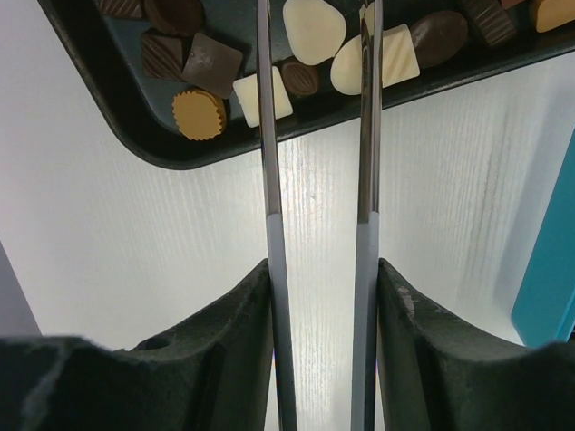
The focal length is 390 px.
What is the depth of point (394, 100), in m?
0.210
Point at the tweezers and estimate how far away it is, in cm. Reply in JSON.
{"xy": [367, 154], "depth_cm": 12.5}
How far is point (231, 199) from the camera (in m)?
0.265
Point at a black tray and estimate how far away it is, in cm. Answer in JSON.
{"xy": [101, 39], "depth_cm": 21.5}
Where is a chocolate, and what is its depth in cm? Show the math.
Location: (440, 30)
Edge pixels: (414, 44), (467, 30)
Apparent size = √((467 - 414)² + (44 - 30)²) = 55 px
Real size ≈ 2.8 cm
Distance from the camera = focal length × real size / apparent size = 390 × 2.8 / 55 = 19.9 cm
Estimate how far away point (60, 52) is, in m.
0.226
